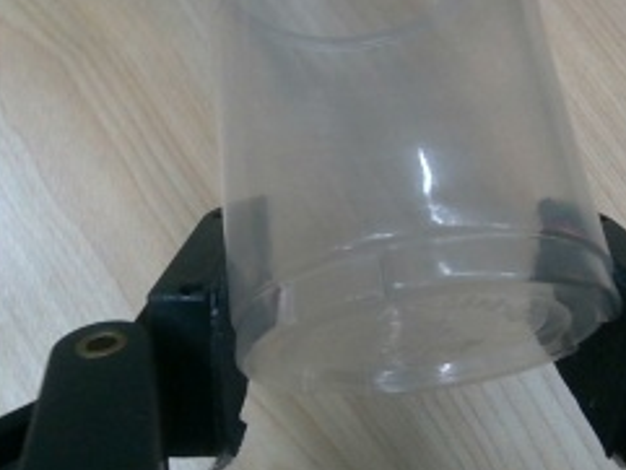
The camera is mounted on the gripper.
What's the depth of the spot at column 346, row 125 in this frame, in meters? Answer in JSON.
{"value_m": 0.073}
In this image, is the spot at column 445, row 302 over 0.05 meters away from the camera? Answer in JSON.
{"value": true}
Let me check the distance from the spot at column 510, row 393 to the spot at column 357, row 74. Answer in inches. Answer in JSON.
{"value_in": 5.3}
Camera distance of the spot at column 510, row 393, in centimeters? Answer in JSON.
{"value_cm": 17.4}
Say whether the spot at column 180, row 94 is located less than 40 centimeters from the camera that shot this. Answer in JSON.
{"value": true}
